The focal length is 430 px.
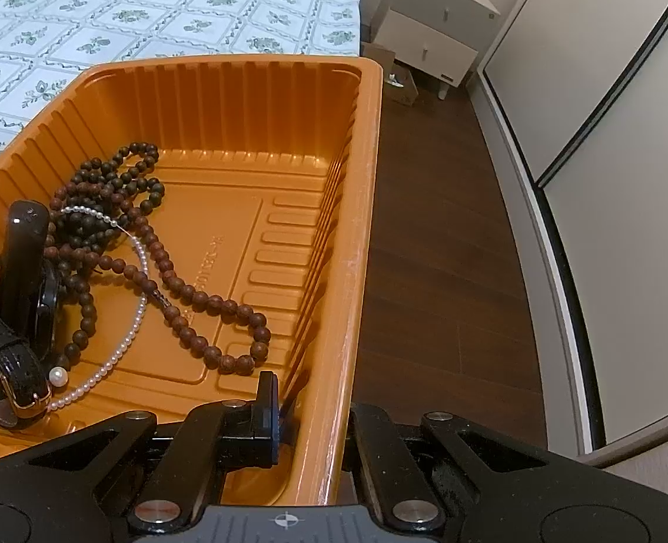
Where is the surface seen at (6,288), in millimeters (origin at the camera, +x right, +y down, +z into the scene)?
(-143, 7, 154)

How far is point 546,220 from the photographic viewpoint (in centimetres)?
126.0

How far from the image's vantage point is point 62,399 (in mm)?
164

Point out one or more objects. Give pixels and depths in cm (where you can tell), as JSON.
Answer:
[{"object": "pearl strand", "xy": [142, 301]}, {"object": "white bedside cabinet", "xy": [439, 30], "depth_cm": 151.8}, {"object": "tray", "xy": [227, 106], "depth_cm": 27.6}]

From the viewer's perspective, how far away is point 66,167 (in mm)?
242

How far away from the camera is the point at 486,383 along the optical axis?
0.985 m

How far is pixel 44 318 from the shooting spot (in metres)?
0.167

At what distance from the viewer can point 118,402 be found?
0.563 ft

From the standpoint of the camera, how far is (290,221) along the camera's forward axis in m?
0.246

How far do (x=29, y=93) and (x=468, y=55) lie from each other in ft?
5.537

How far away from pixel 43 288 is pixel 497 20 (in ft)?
5.923

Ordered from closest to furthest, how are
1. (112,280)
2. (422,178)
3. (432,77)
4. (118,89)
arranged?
(112,280), (118,89), (422,178), (432,77)

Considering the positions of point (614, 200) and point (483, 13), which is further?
point (483, 13)

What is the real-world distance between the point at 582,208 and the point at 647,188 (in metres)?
0.248

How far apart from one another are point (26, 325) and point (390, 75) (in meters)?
1.690

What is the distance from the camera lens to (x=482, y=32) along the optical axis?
1.502 meters

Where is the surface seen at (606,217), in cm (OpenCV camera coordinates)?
(74.7, -14.8, 102.6)

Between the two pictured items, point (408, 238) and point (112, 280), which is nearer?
point (112, 280)
